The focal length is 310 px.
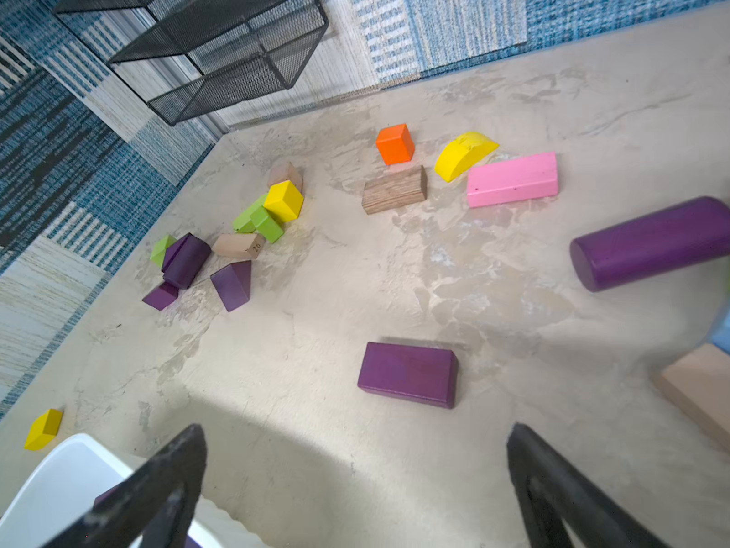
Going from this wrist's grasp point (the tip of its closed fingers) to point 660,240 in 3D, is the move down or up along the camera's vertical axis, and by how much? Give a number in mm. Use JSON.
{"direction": "up", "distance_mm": 65}

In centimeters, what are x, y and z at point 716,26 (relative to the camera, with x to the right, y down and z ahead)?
(26.6, -17.4, 23.8)

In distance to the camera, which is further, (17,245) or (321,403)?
(17,245)

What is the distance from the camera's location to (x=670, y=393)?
0.14 meters

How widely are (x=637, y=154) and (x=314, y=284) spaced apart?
0.851 ft

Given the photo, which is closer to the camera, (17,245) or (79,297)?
(17,245)

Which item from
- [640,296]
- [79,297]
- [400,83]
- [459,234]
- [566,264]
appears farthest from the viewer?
[79,297]

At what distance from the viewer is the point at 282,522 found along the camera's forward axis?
19.2cm

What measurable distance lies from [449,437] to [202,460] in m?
0.13

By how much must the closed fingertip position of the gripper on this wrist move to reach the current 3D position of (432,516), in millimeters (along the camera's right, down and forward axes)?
(37, 67, 66)

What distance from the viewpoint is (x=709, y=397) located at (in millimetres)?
130

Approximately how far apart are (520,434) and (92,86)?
77.8cm

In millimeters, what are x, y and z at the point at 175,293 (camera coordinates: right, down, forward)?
(-243, 24, 389)

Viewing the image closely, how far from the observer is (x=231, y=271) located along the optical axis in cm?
31.6

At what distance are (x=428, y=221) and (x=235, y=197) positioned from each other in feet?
1.06

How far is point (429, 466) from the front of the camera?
174 millimetres

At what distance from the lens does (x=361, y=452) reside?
193 millimetres

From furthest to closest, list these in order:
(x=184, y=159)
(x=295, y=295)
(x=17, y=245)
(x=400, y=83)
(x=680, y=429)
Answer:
(x=184, y=159) > (x=17, y=245) > (x=400, y=83) > (x=295, y=295) > (x=680, y=429)

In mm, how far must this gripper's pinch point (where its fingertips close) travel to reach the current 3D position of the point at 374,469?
107

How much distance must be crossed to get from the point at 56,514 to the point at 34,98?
0.58 meters

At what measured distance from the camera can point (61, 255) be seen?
0.53m

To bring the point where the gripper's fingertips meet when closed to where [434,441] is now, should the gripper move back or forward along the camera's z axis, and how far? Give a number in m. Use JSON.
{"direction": "forward", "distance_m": 0.083}

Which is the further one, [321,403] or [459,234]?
[459,234]

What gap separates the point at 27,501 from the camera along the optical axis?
21.7 centimetres

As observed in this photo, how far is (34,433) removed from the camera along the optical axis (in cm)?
34.6

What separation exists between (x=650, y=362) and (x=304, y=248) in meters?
0.27

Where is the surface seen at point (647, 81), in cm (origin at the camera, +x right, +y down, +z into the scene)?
(21.6, -13.8, 24.0)
